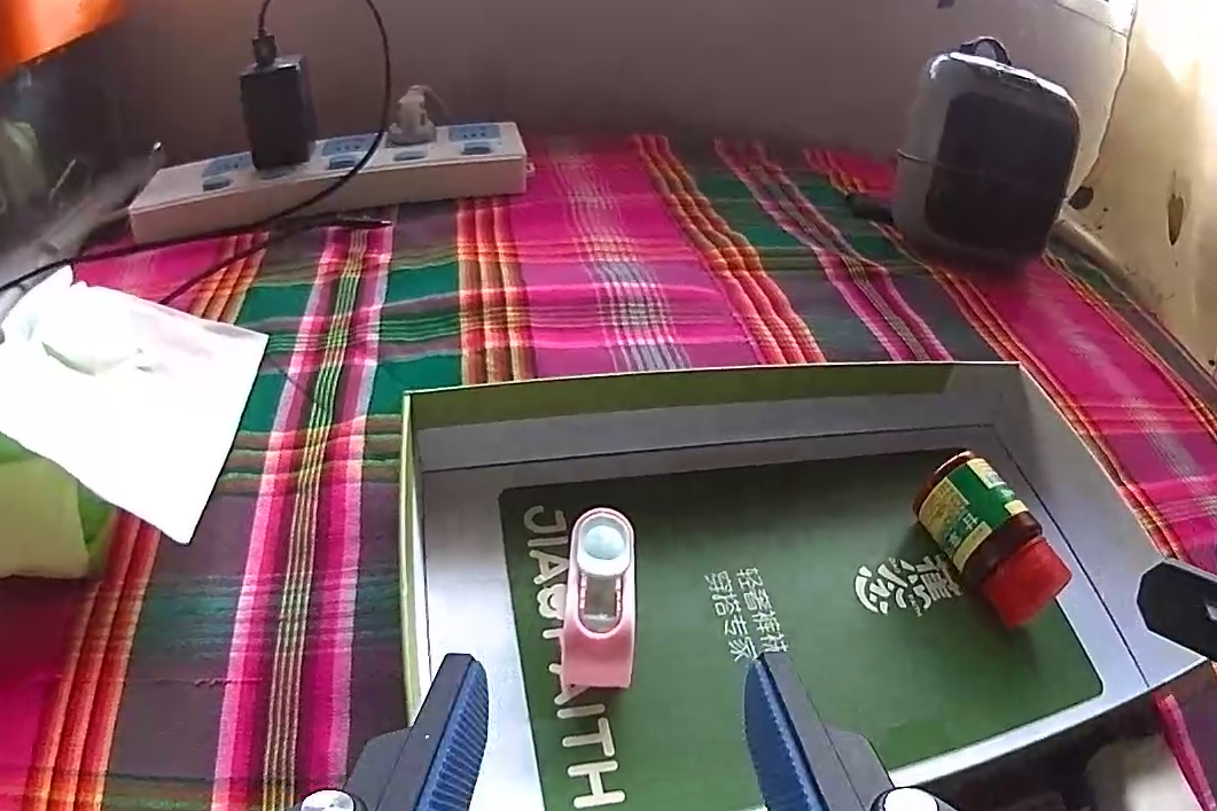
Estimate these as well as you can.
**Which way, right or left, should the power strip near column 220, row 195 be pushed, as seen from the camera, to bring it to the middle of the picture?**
right

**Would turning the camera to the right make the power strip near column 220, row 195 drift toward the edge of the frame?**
yes

